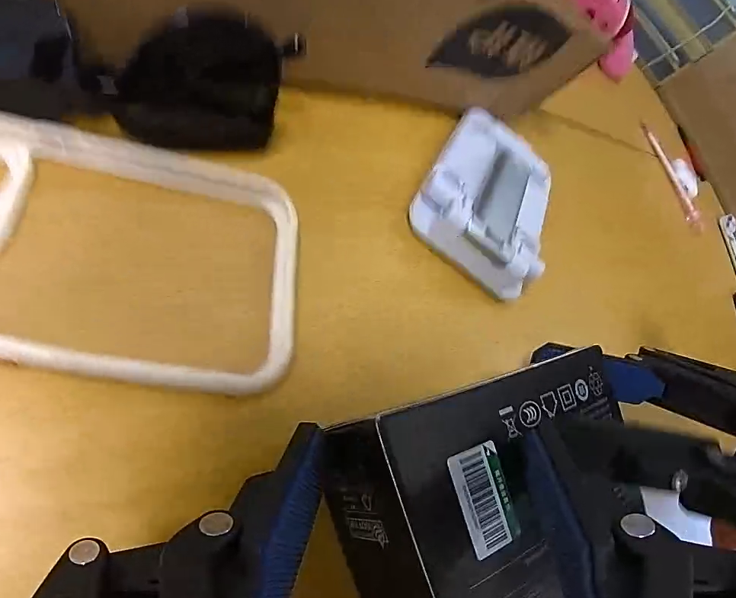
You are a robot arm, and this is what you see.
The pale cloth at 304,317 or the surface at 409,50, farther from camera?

I can't spot any pale cloth.

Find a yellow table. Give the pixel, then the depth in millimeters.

51,471, 99 millimeters

